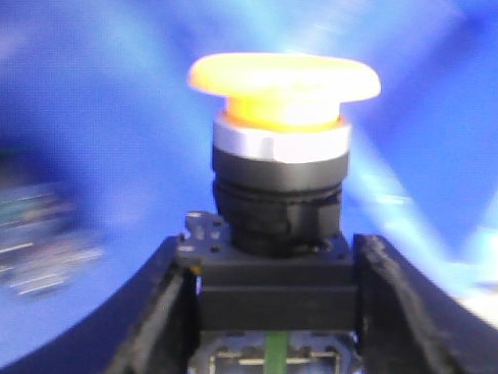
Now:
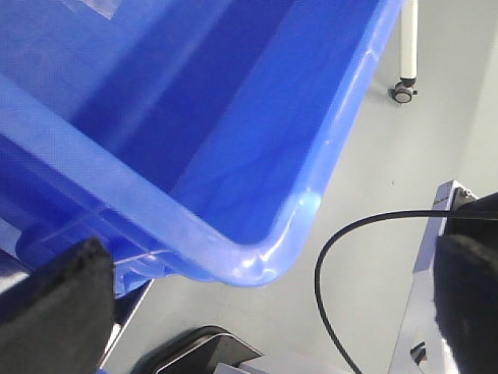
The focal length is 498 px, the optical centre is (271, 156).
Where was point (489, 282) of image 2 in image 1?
on the gripper
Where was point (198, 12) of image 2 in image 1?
hidden
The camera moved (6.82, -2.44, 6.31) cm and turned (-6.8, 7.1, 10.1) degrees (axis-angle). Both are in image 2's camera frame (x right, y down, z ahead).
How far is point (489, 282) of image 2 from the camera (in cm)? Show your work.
Same point in image 1: it moves with the camera, so can't triangulate
Depth ≈ 8.5 cm
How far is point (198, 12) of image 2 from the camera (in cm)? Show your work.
Same point in image 1: hidden, so can't triangulate
Depth ≈ 41.4 cm
